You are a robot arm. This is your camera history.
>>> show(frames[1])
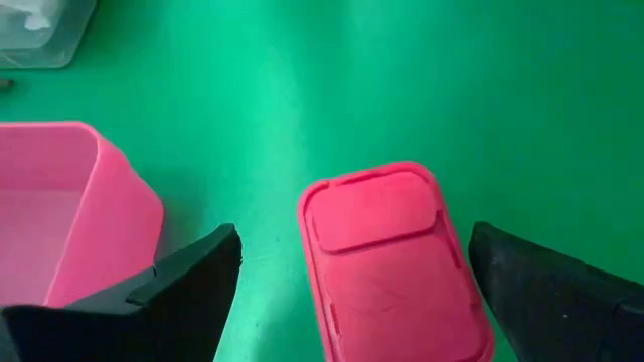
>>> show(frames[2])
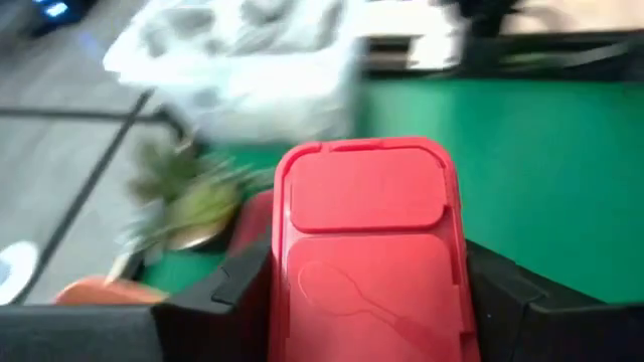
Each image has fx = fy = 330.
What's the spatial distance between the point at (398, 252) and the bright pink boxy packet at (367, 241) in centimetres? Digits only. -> 0.8
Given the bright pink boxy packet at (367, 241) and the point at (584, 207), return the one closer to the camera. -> bright pink boxy packet at (367, 241)
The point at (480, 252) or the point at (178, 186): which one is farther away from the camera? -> point at (178, 186)
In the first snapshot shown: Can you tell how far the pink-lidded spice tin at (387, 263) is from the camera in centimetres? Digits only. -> 10.3
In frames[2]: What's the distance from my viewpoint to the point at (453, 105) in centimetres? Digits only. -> 42.7
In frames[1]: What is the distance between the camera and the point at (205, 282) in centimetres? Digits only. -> 7.9
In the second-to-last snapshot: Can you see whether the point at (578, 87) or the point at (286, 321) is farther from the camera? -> point at (578, 87)
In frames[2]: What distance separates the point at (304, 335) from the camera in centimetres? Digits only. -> 7.4
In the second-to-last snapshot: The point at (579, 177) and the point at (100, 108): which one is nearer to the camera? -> point at (579, 177)
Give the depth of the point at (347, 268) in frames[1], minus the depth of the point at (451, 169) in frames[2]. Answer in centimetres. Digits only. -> 2.0
